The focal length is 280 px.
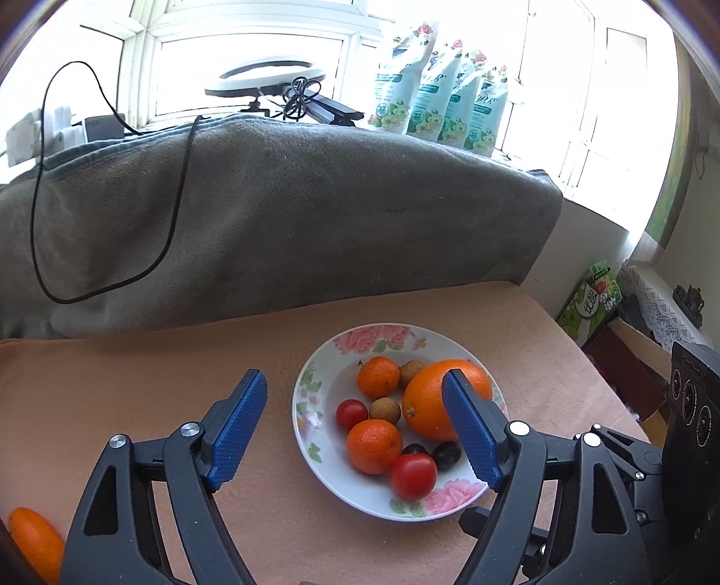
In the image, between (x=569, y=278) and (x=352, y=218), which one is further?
(x=569, y=278)

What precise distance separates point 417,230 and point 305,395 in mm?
193

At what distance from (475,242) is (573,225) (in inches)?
11.55

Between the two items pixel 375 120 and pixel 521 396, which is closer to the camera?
pixel 521 396

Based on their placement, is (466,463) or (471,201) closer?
(466,463)

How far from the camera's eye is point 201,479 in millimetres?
52

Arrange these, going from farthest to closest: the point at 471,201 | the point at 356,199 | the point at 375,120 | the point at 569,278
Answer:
1. the point at 569,278
2. the point at 375,120
3. the point at 471,201
4. the point at 356,199

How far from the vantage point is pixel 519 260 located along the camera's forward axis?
0.384 metres

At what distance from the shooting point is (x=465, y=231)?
304 mm

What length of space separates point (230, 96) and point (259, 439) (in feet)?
1.583

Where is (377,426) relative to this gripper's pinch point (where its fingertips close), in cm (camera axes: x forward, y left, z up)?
(4.1, -1.5, -5.1)

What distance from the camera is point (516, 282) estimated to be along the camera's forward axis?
1.395 ft

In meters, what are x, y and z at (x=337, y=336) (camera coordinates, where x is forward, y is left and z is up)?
(0.240, 0.016, -0.033)

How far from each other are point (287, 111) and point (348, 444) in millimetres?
320

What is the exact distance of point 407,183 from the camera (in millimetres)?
234

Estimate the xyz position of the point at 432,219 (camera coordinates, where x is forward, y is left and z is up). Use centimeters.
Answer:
(27.3, -8.0, 8.3)

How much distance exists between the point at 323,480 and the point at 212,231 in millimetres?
194

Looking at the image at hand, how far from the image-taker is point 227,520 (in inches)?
5.05

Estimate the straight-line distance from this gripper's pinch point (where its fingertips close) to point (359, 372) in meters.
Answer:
0.093

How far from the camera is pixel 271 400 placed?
21.3 cm

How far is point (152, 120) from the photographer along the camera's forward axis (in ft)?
1.906

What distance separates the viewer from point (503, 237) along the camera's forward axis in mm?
336

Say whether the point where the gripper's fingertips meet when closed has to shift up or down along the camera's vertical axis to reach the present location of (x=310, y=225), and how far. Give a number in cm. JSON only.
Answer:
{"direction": "up", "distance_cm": 9.5}

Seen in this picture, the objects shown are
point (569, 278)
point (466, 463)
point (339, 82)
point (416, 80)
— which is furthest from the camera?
point (339, 82)

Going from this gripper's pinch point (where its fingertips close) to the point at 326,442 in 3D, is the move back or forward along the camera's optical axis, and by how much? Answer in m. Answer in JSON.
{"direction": "forward", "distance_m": 0.046}

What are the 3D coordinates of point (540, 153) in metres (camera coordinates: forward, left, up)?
(1.173, -1.074, 0.846)

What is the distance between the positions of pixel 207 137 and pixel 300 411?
0.215 m
